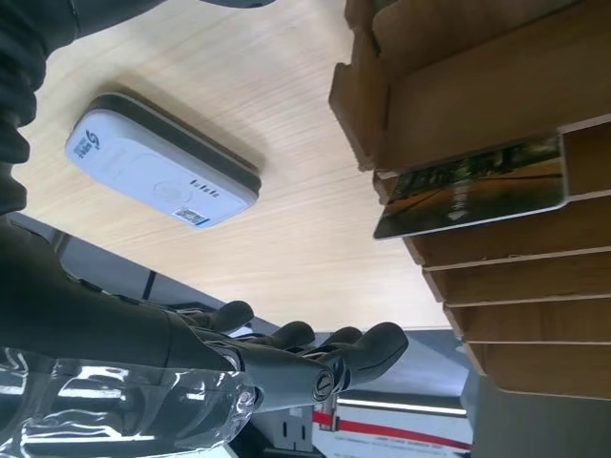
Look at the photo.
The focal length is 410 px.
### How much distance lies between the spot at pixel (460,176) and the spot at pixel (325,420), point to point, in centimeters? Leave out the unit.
195.0

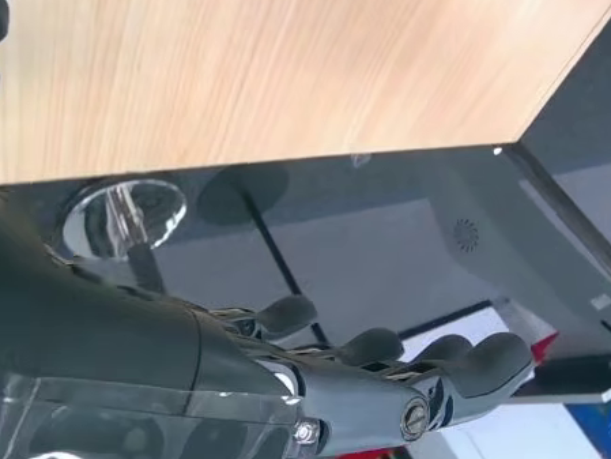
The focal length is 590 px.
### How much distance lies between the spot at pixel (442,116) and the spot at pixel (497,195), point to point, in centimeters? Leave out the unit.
98.1

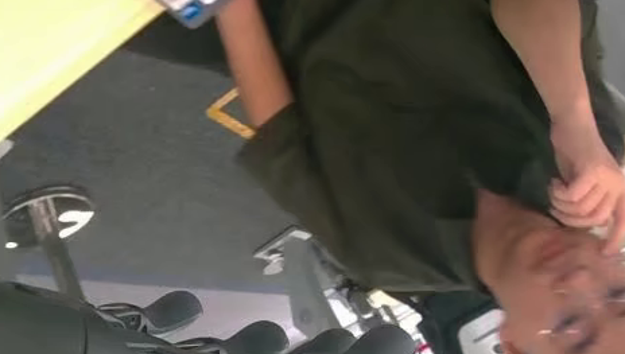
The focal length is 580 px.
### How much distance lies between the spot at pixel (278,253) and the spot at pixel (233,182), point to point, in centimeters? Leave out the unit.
108.8

